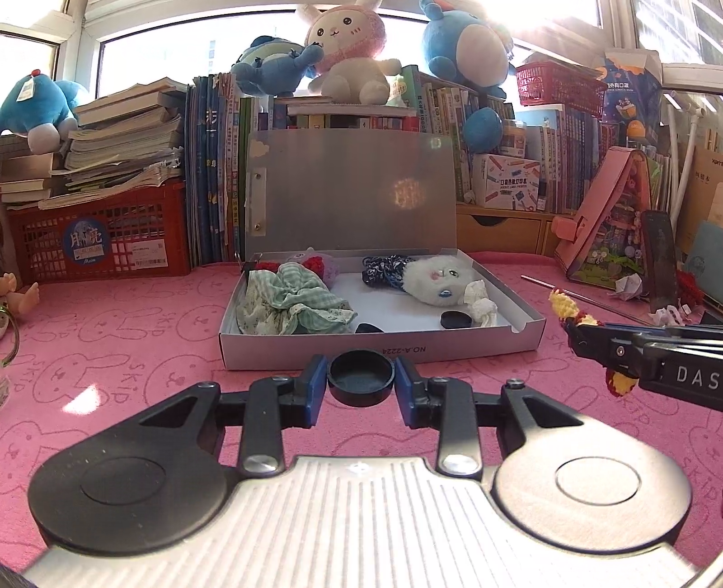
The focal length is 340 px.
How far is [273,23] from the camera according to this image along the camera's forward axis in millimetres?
536

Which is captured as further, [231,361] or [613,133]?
[613,133]

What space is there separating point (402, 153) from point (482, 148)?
156mm

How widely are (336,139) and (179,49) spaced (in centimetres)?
46.5

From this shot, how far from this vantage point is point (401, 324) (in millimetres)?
346

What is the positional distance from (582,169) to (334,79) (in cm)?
53.9

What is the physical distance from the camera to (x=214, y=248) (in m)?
0.478

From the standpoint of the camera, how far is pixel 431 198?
1.611ft

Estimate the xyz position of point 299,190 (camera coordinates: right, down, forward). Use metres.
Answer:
(-0.088, -0.133, 0.465)

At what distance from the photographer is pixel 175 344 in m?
0.286

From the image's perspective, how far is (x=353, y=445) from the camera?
0.647 feet

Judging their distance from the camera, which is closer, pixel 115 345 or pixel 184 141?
pixel 115 345

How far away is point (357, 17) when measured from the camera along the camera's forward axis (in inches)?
18.31

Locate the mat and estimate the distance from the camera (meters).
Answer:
[114, 362], 0.246 meters

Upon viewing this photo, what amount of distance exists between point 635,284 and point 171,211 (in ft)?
2.303

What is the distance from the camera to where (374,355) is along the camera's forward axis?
0.157 m

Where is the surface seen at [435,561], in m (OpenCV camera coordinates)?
(0.011, 0.040, 0.036)

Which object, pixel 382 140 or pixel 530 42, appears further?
pixel 530 42
